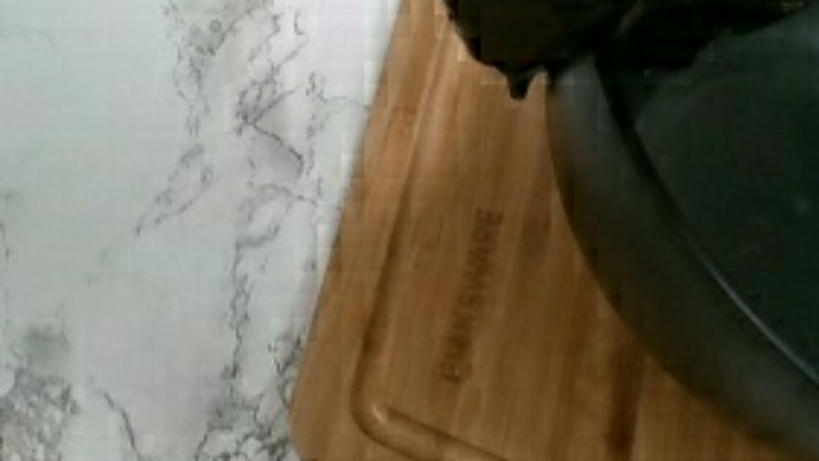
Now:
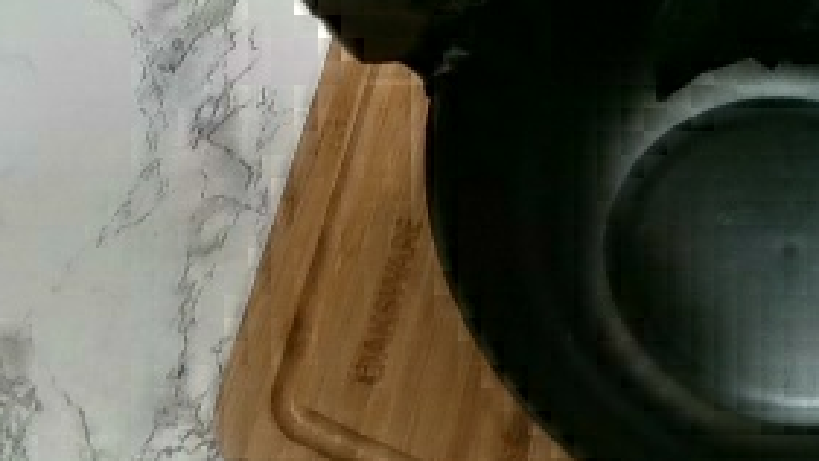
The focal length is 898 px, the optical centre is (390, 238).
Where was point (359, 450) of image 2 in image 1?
[448, 452]
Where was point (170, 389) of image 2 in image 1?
[224, 389]
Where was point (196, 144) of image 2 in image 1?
[241, 130]
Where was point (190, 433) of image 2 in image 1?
[249, 436]
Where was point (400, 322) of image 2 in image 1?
[486, 318]
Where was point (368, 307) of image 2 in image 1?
[451, 303]
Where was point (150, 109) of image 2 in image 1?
[188, 92]
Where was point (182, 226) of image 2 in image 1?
[229, 216]
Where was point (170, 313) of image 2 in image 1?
[220, 308]
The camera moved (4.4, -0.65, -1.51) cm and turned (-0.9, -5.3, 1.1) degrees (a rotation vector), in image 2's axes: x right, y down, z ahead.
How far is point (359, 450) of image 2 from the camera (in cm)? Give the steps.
Match in image 1: (448, 452)
Lens distortion: small
Without the rotation = (448, 452) rotated by (0.9, 5.3, -1.1) degrees = (536, 437)
Disparity in x = 536 - 359 = 177 px
Pixels from centre = 536 - 390 = 146 px
Depth = (focal length · move right - pixels from centre · move ahead) / disparity = (898 · 4.4 - 146 · (-1.51)) / 177 = (3951.2 - (-220.46)) / 177 = 4171.66 / 177 = 23.6 cm
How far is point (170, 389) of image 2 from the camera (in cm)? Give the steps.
Match in image 1: (224, 389)
Lens distortion: small
Without the rotation = (224, 389) rotated by (0.9, 5.3, -1.1) degrees = (312, 375)
Disparity in x = 312 - 170 = 142 px
Pixels from centre = 312 - 390 = -78 px
Depth = (focal length · move right - pixels from centre · move ahead) / disparity = (898 · 4.4 - (-78) · (-1.51)) / 142 = (3951.2 - 117.78) / 142 = 3833.42 / 142 = 27.0 cm
